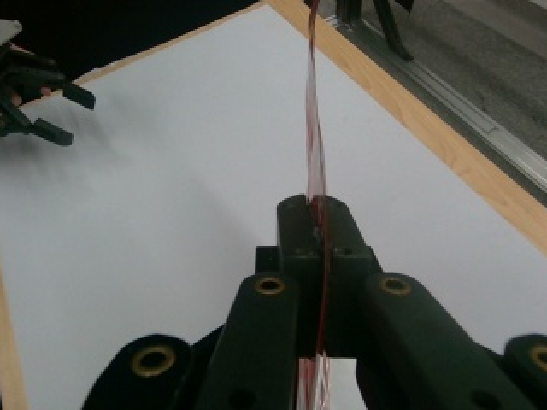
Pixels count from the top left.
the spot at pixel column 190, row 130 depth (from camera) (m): 0.50
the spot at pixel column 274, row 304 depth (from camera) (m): 0.07
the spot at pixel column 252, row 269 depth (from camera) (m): 0.39
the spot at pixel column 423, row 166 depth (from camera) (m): 0.44
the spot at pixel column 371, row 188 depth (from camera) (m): 0.43
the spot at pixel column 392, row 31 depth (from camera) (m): 1.47
